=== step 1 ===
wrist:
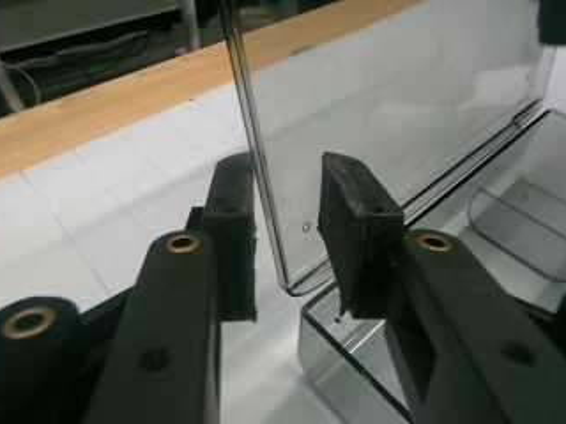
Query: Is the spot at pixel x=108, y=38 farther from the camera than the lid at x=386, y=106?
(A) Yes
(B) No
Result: A
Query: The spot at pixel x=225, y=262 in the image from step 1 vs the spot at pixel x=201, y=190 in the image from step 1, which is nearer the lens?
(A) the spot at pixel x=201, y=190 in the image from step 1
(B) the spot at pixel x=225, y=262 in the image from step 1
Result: B
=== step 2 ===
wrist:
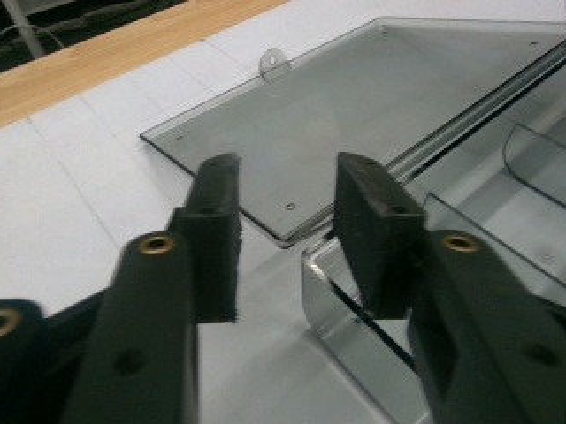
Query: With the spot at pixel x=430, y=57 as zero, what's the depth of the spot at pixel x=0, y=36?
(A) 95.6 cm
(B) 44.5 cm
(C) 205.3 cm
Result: A
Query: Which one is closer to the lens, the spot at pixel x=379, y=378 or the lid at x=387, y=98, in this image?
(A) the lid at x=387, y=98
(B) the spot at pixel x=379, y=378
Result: B
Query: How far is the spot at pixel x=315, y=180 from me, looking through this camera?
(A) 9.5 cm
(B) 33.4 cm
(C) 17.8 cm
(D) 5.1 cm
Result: C
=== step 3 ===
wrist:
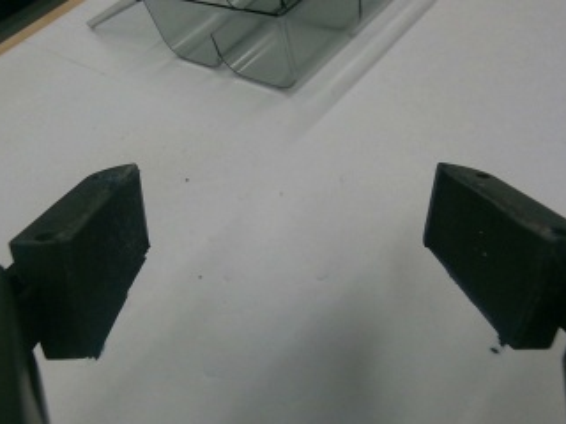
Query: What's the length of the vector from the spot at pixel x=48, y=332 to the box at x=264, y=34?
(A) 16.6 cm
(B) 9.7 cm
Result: A
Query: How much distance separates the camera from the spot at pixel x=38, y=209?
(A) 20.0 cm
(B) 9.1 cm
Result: A
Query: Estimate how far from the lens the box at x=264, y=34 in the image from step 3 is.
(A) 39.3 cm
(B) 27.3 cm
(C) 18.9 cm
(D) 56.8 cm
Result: C
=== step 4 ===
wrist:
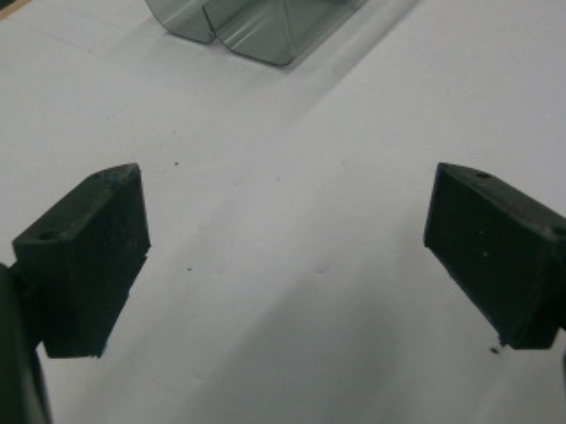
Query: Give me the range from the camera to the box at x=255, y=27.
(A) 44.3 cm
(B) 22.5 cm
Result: B
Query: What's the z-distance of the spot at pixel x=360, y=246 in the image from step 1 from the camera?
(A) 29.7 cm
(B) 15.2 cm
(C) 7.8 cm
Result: C
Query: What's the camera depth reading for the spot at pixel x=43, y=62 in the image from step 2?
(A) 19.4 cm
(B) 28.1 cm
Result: B
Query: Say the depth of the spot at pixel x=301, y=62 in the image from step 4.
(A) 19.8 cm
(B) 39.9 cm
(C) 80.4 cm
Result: A
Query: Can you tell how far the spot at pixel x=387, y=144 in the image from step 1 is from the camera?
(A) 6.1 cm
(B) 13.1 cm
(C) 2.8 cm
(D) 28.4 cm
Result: B
